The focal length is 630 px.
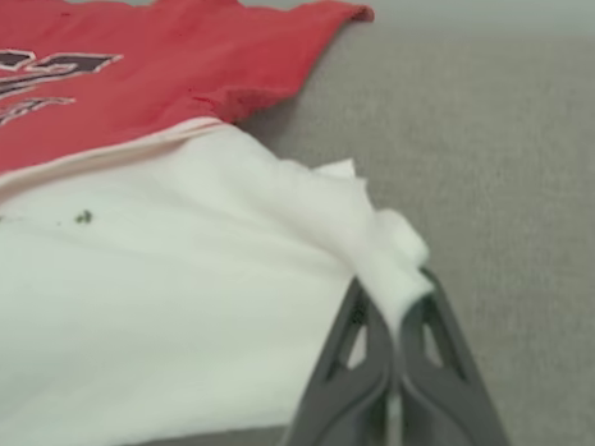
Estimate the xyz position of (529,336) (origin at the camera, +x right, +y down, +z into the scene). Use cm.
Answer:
(8.8, 4.3, 22.8)

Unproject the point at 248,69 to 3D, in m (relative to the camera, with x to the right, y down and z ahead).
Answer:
(-0.025, -0.082, 0.344)

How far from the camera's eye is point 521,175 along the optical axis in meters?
0.28

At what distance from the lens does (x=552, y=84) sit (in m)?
0.32

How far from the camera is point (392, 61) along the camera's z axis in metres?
0.35

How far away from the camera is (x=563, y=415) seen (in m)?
0.21

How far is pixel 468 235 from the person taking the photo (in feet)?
0.86

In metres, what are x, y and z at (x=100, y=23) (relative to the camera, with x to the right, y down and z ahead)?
(-0.122, -0.125, 0.417)

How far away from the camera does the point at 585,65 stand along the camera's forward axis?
1.095 ft

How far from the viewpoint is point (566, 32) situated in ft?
1.67

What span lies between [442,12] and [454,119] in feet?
0.83

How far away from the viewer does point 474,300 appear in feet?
0.79

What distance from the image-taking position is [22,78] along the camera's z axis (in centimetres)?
34.6
